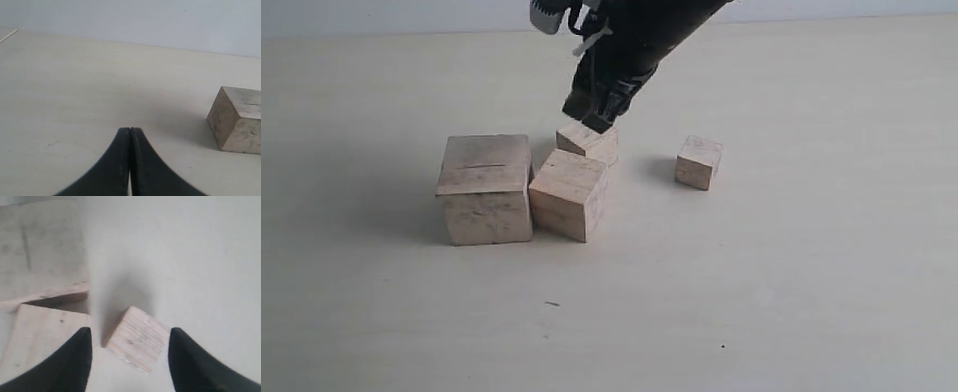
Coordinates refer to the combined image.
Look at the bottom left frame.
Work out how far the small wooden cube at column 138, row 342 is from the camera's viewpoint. approximately 192 mm
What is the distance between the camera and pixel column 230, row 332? approximately 270 mm
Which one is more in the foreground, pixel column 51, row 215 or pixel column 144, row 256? pixel column 51, row 215
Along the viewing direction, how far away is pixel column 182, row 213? approximately 302 mm
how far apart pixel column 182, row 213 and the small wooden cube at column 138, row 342 approximately 208 mm
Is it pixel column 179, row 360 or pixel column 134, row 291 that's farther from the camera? pixel column 134, row 291
